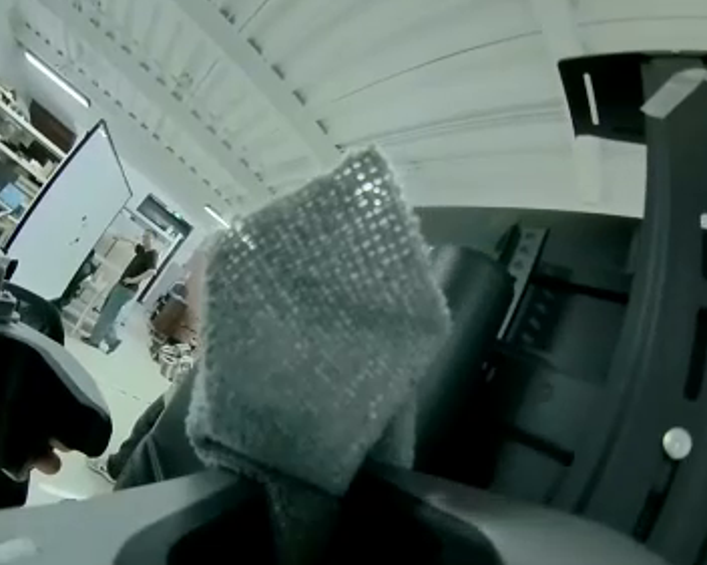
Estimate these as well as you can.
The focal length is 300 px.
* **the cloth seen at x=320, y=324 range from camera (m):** 0.08
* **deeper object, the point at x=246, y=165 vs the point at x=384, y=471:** point at x=246, y=165
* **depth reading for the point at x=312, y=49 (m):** 1.58
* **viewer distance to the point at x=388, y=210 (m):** 0.09
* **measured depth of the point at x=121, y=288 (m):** 3.14
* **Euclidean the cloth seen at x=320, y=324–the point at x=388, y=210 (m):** 0.04
